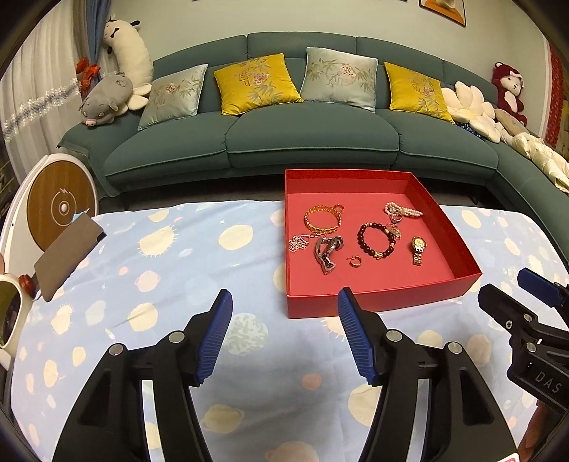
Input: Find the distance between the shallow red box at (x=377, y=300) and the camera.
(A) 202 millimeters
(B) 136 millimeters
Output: (A)
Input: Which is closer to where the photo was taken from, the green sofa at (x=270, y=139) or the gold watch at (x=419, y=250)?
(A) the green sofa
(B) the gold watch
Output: (B)
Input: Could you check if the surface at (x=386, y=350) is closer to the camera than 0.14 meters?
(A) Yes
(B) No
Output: (A)
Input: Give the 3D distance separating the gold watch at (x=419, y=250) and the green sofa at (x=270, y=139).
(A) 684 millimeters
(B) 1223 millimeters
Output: (A)
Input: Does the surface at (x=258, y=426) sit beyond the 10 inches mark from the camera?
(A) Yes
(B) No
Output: (B)
